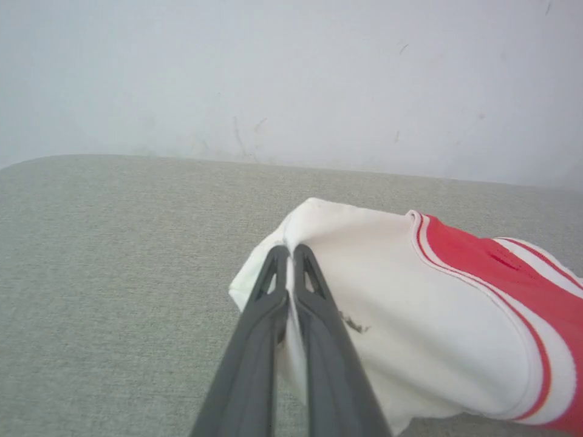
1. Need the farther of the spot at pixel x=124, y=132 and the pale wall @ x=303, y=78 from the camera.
The spot at pixel x=124, y=132.
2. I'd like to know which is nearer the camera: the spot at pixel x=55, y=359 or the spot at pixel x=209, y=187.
The spot at pixel x=55, y=359.
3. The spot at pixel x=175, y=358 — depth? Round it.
16 centimetres.
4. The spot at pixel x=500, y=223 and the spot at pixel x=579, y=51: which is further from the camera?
The spot at pixel x=579, y=51.
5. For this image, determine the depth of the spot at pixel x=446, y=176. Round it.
54 centimetres.
